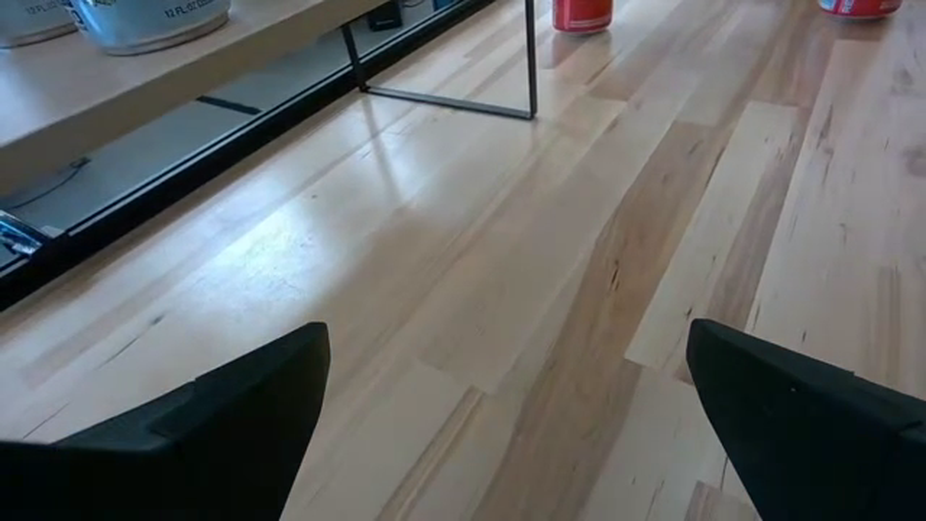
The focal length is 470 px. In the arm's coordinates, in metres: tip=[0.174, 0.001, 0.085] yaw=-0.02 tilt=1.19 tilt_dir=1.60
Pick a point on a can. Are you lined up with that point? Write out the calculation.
Can: at (130, 26)
Spot straight below the gripper: (524, 513)
Error right in the image ≈ -0.128 m
Error up in the image ≈ 0.115 m
Image right, in the arm's axes = (cos(yaw), sin(yaw)) = (cos(-0.02), sin(-0.02)) = (1.000, -0.020)
Image up, in the arm's axes = (-sin(yaw), cos(yaw)) = (0.020, 1.000)
Move = error right × image right + error up × image up = -0.128 × (1.000, -0.020) + 0.115 × (0.020, 1.000) = (-0.126, 0.118) m
Target = tip + move = (0.174, 0.001) + (-0.126, 0.118) = (0.048, 0.119) m
Distance to move = √((-0.126)² + 0.118²) = 0.173 m
Lined up (within 0.02 m)? 0.173 ≥ 0.02, so no
